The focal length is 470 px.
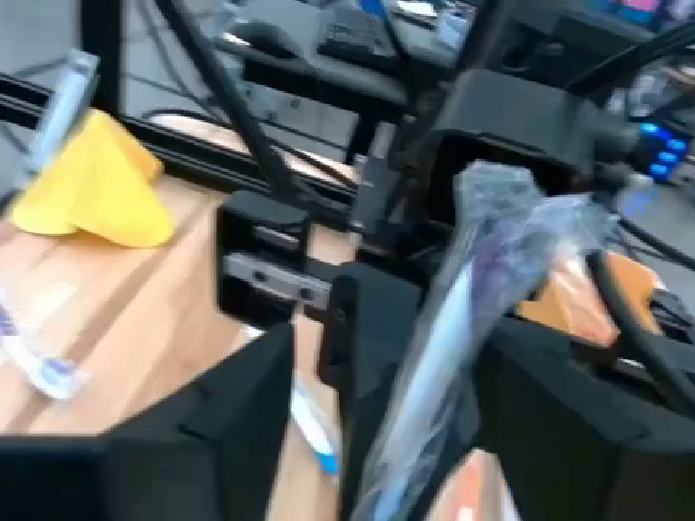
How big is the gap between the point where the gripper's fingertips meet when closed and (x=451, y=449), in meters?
0.038

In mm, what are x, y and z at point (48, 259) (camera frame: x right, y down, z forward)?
(-249, -1, 384)

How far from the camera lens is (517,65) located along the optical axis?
194 mm

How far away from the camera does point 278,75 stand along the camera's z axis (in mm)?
834

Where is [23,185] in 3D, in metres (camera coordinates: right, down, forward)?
(-0.305, -0.070, 0.434)

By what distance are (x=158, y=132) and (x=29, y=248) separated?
0.766 ft

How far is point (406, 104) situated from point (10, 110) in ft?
2.024

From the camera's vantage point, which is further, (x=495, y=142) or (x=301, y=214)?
(x=301, y=214)

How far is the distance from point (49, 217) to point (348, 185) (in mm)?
354

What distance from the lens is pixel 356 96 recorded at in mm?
863

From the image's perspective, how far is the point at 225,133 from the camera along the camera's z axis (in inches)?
25.29

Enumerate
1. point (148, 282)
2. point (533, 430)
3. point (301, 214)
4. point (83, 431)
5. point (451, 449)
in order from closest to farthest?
point (533, 430) < point (451, 449) < point (301, 214) < point (83, 431) < point (148, 282)

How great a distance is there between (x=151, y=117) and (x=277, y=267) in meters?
0.526

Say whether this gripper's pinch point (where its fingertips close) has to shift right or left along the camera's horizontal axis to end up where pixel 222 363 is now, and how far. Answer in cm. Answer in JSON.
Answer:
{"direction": "left", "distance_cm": 3.0}

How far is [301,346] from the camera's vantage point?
39.4 cm

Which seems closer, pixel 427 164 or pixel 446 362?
pixel 446 362

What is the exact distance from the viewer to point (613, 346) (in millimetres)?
163

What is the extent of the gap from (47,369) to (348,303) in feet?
0.829

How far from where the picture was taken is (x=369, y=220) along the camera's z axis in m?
0.536

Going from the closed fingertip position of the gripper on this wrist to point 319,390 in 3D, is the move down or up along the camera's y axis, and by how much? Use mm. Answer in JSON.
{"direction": "down", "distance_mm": 81}

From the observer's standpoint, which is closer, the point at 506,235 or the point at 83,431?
the point at 506,235

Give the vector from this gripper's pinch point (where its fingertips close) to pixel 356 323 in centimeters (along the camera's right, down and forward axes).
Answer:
(-0.6, 0.1, 3.9)

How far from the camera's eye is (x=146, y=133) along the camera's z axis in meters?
0.562

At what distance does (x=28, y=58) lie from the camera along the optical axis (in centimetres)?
267.1

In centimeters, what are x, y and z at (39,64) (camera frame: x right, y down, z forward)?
(-177.1, -112.9, 265.4)

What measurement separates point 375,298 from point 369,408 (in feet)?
0.117

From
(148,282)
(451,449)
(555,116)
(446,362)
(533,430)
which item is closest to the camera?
(533,430)
